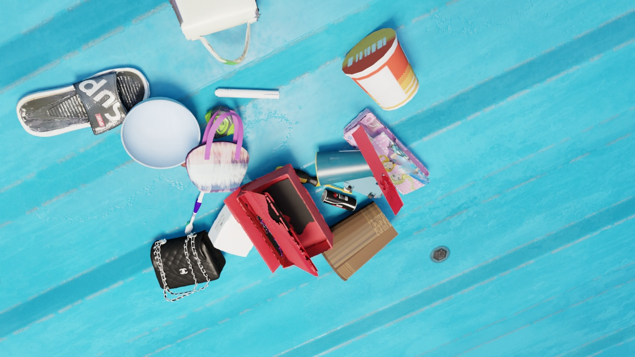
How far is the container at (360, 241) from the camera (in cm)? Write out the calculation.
Edge pixels: (328, 263), (383, 213)
True span ≈ 17.9 cm
Span in the image = sqrt((383 - 328)^2 + (263 - 213)^2) = 74 px
Focal length ≈ 460 px
Depth = focal length * true span / span in the image = 460 * 17.9 / 74 = 111.3 cm
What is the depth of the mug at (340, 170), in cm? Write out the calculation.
Edge pixels: (316, 175), (370, 168)
True span ≈ 12.1 cm
Span in the image = sqrt((370 - 316)^2 + (175 - 168)^2) = 54 px
Depth = focal length * true span / span in the image = 460 * 12.1 / 54 = 103.1 cm
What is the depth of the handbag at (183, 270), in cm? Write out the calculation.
Edge pixels: (157, 280), (221, 252)
True span ≈ 16.1 cm
Span in the image = sqrt((221 - 157)^2 + (280 - 252)^2) = 70 px
Depth = focal length * true span / span in the image = 460 * 16.1 / 70 = 105.8 cm
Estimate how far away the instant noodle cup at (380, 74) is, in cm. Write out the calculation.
Edge pixels: (361, 40), (407, 102)
True span ≈ 15.8 cm
Span in the image = sqrt((407 - 361)^2 + (102 - 40)^2) = 77 px
Depth = focal length * true span / span in the image = 460 * 15.8 / 77 = 94.4 cm
